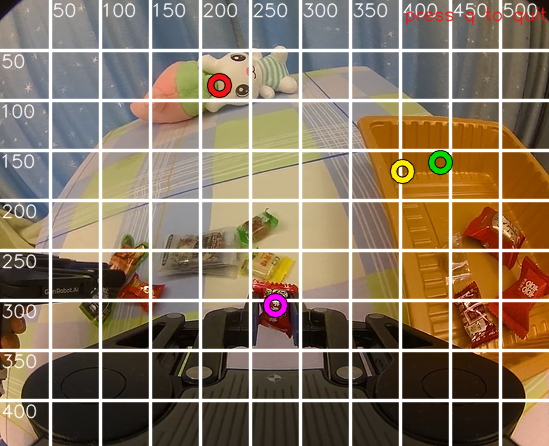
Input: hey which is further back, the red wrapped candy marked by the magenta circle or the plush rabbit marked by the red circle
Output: the plush rabbit
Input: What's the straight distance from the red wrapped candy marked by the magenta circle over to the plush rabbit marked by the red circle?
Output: 18.4 inches
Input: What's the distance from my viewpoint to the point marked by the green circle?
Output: 9.9 inches
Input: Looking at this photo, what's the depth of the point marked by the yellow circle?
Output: 10.6 inches
